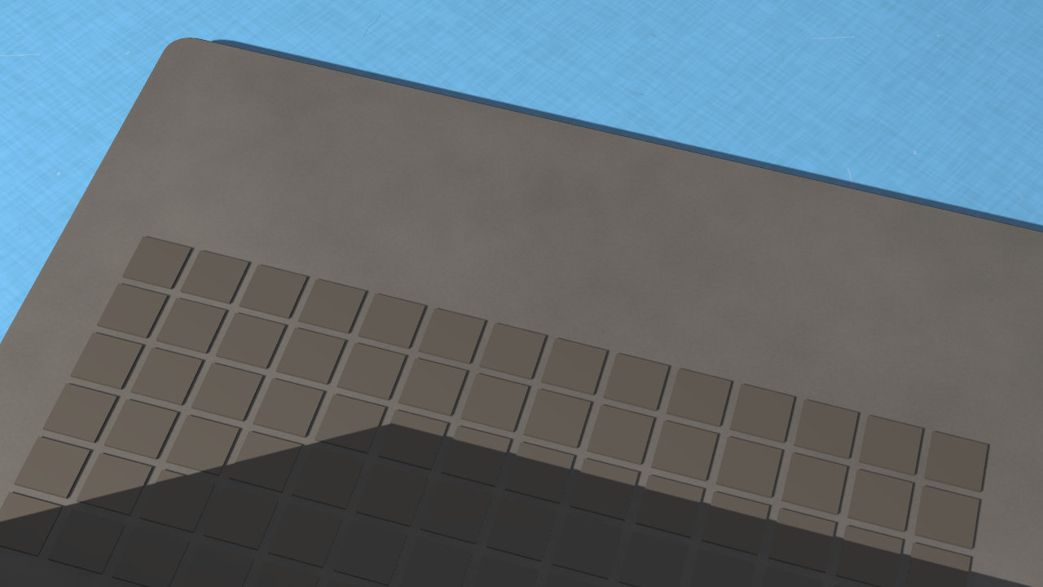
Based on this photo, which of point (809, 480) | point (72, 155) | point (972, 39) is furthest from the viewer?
point (972, 39)

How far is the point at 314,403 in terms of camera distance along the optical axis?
0.519m

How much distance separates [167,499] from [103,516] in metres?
0.018

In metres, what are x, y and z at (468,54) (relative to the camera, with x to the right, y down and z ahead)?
(-0.019, -0.083, 0.621)

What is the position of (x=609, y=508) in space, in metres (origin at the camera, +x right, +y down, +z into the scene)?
(0.025, 0.060, 0.501)

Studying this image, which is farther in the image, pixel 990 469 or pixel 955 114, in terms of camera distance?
pixel 955 114

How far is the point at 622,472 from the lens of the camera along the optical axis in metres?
0.508

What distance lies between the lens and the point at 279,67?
59.9cm

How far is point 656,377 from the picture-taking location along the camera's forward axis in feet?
1.730

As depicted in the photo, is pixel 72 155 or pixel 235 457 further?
pixel 72 155

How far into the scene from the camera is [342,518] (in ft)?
1.635

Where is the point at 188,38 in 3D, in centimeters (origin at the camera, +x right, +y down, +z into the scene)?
(-11.3, -8.7, 60.5)

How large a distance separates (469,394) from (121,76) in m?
0.183

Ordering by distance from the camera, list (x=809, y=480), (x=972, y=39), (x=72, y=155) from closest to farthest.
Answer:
(x=809, y=480) → (x=72, y=155) → (x=972, y=39)

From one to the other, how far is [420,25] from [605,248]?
12.4 cm

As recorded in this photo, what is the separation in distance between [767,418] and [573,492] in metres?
0.062

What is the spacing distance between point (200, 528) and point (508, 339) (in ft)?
0.351

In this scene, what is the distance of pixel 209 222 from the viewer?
0.559m

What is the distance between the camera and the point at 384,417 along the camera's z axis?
0.518 m

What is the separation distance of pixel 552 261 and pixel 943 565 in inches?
5.90

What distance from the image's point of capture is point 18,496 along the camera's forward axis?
49.9cm

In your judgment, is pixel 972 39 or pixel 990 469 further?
pixel 972 39

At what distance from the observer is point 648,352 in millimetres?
534
